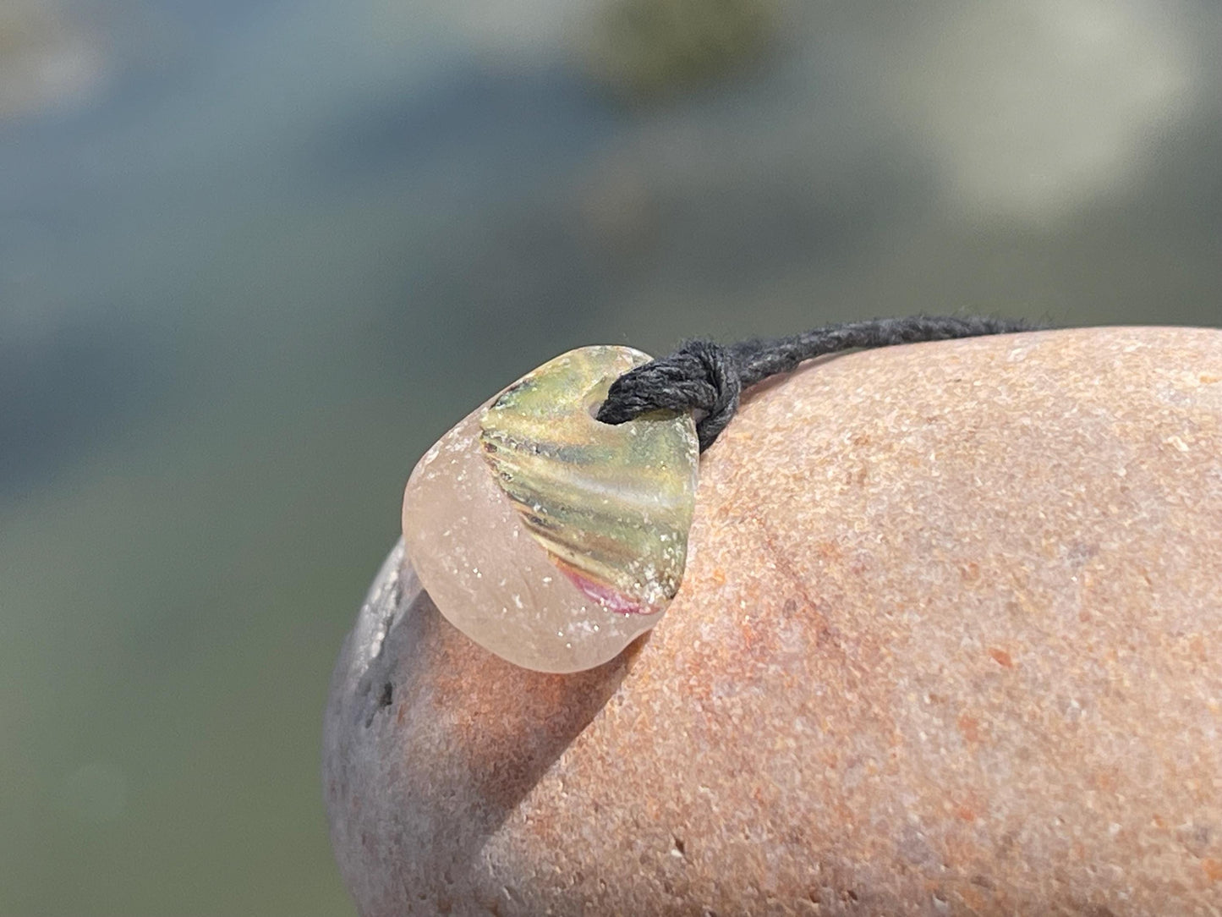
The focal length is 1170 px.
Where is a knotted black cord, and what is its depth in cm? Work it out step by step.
Location: (763, 359)
Edge pixels: (601, 408), (1034, 326)
Apparent size = sqrt((1034 - 601)^2 + (408 - 326)^2) = 441 px
Real size ≈ 2.8 cm
Distance from the camera = focal length * real size / apparent size = 1170 * 2.8 / 441 = 7.4 cm
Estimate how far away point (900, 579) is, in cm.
6.4
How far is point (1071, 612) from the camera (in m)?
0.061
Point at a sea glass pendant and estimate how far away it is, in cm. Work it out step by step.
Location: (555, 516)
Edge pixels: (486, 648), (638, 352)
Apparent size = sqrt((638 - 486)^2 + (648 - 352)^2) = 333 px
Real size ≈ 1.9 cm
Distance from the camera = focal length * real size / apparent size = 1170 * 1.9 / 333 = 6.7 cm
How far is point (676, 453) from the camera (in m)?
0.071
